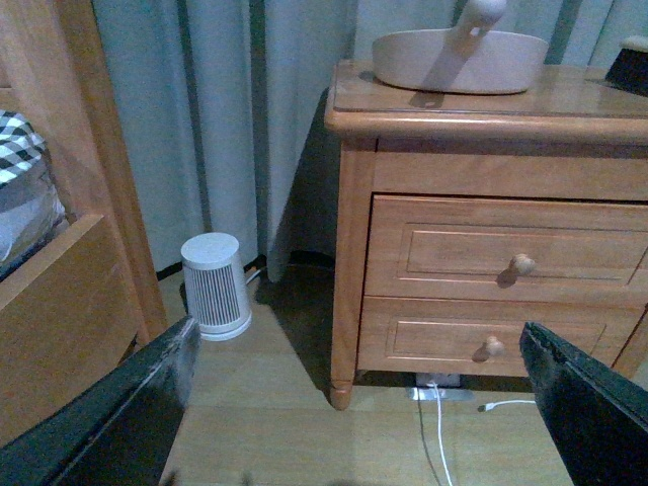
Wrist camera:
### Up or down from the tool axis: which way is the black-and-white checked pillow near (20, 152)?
Down

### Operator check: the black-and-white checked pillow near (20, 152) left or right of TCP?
Left

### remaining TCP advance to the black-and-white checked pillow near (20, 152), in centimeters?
Around 28.7 centimeters

